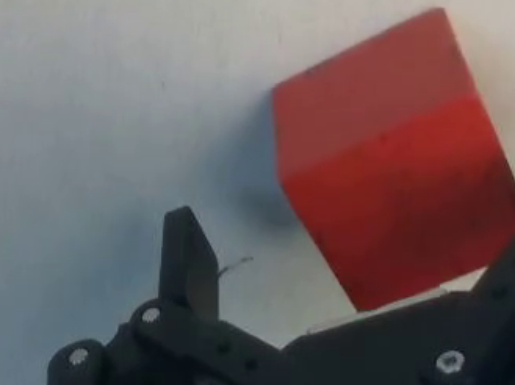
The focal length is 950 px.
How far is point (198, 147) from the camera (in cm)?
27.8
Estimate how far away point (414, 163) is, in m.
0.222
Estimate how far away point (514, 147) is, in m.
0.278
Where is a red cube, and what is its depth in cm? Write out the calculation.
Position in the image: (393, 176)
Endpoints: (293, 208), (491, 123)
Size in pixels = √((491 - 293)² + (208 - 123)²) = 215 px
Physical size ≈ 5.0 cm
Depth = focal length · physical size / size in pixels = 950 · 5.0 / 215 = 22.1 cm
